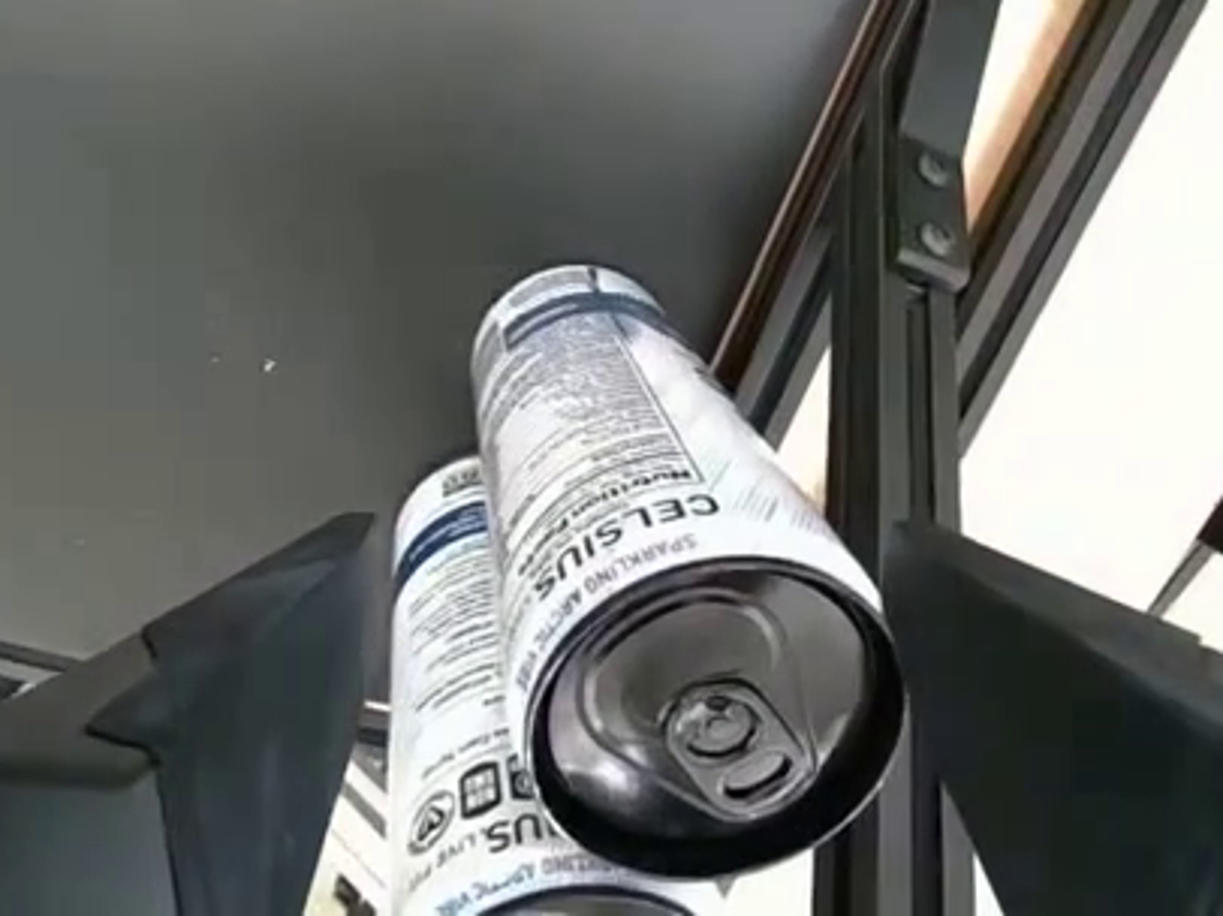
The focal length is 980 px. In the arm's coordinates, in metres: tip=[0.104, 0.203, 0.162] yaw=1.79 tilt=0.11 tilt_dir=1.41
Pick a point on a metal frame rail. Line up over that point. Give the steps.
Metal frame rail: at (890, 254)
Going straight down, the gripper lands at: (520, 205)
Gap right in the image ≈ 0.079 m
Gap up in the image ≈ 0.000 m
Image right, in the arm's axes = (cos(yaw), sin(yaw)) = (cos(1.79), sin(1.79)) = (-0.217, 0.976)
Image up, in the arm's axes = (-sin(yaw), cos(yaw)) = (-0.976, -0.217)
Move = gap right · image right + gap up · image up = 0.079 · (-0.217, 0.976) + 0.000 · (-0.976, -0.217) = (-0.017, 0.077) m
Goal = tip + move = (0.104, 0.203) + (-0.017, 0.077) = (0.087, 0.280) m
Length of the move = √((-0.017)² + 0.077²) = 0.079 m
Already lined up (within 0.02 m)? 0.079 ≥ 0.02, so no
